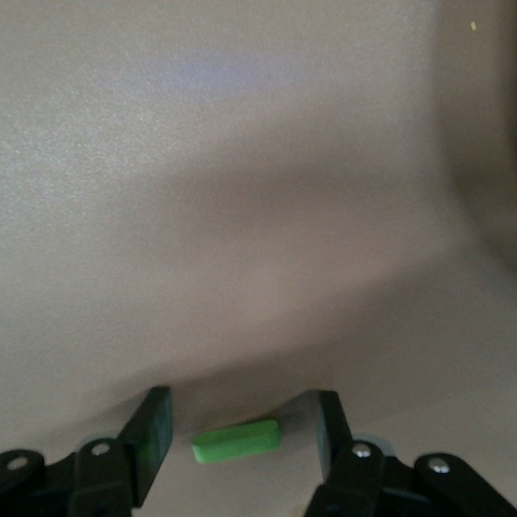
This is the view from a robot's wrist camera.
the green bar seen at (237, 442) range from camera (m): 0.15
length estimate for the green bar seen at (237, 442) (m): 0.03
